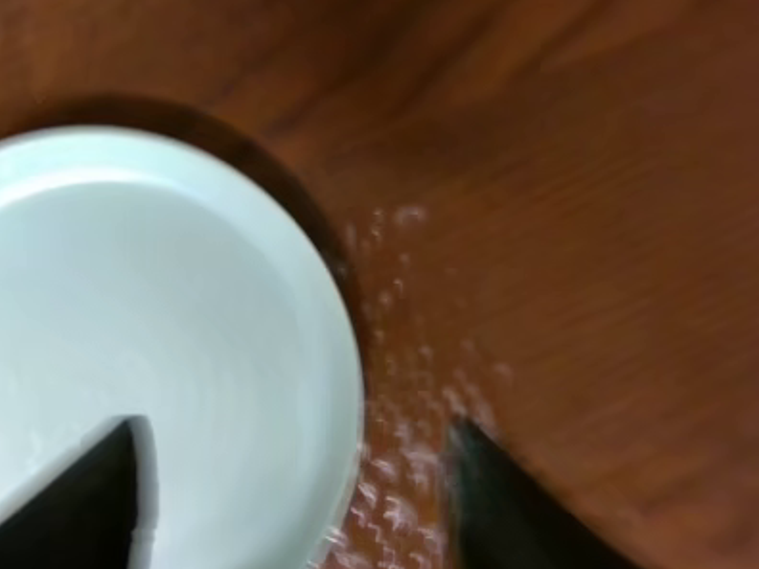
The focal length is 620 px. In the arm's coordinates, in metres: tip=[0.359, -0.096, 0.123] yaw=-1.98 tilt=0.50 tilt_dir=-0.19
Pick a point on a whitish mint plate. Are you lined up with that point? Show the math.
Whitish mint plate: at (81, 363)
Where the gripper would land: (333, 361)
Error right in the image ~ -0.096 m
Error up in the image ~ -0.004 m
Image right, in the arm's axes = (cos(yaw), sin(yaw)) = (cos(-1.98), sin(-1.98)) = (-0.398, -0.917)
Image up, in the arm's axes = (-sin(yaw), cos(yaw)) = (0.917, -0.398)
Move = error right * image right + error up * image up = -0.096 * (-0.398, -0.917) + (-0.004) * (0.917, -0.398) = (0.035, 0.090) m
Target = tip + move = (0.359, -0.096) + (0.035, 0.090) = (0.394, -0.006) m
Distance to move = sqrt(0.035**2 + 0.090**2) = 0.097 m
Lined up (within 0.02 m)? 0.097 >= 0.02, so no
